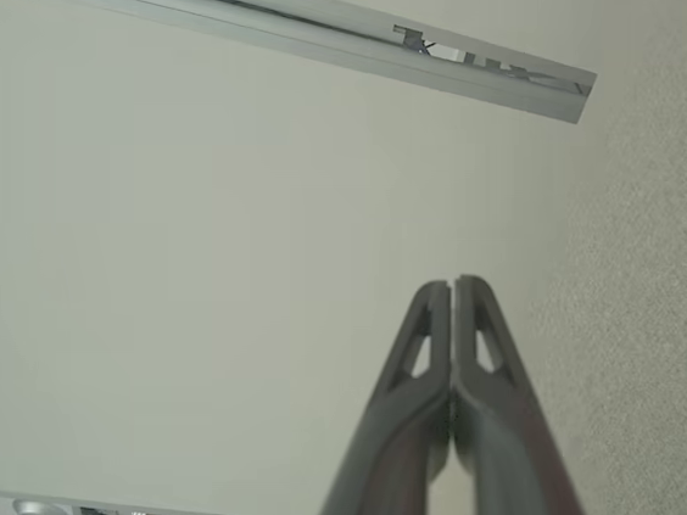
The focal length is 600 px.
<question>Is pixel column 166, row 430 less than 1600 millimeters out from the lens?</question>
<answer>yes</answer>
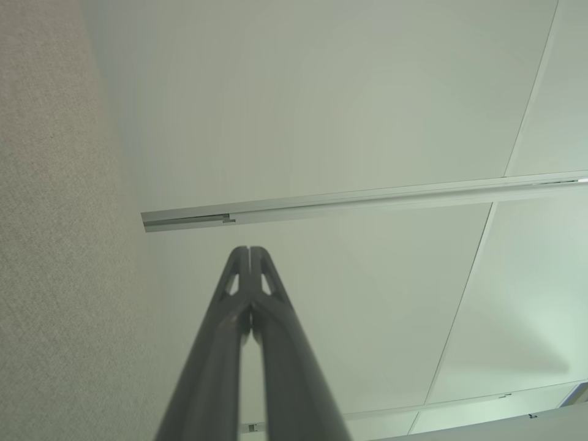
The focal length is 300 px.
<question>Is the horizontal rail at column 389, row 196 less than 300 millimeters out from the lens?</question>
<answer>no</answer>
